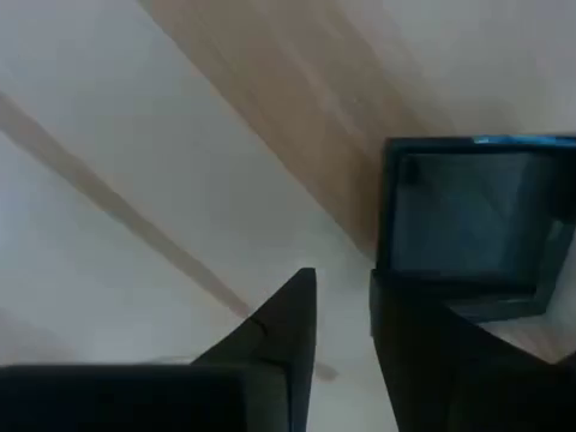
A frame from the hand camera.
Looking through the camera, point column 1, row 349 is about 13.0 cm away.
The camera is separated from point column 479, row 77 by 10.6 cm.
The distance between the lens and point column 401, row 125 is 11.0 cm.
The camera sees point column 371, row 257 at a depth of 12.9 cm.
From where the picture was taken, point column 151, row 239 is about 11.8 cm away.
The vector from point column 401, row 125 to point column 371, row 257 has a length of 4.4 cm.
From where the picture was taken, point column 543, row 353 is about 16.1 cm away.
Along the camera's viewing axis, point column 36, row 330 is 12.8 cm out.
